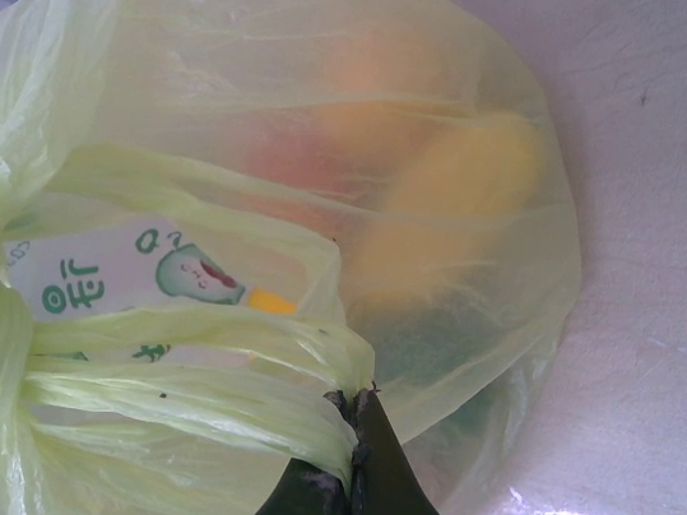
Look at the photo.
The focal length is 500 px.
Q: distance between the spot at 655,477 and the spot at 590,464?
Options: 24 mm | 6 mm | 12 mm | 3 mm
24 mm

Let me know the depth of the spot at 463,47.
Options: 238 mm | 135 mm
238 mm

distance camera the spot at 572,367
Options: 401 mm | 222 mm | 122 mm
222 mm

What's the z-distance of the spot at 673,296 from the camera?
Options: 109 mm | 195 mm
195 mm

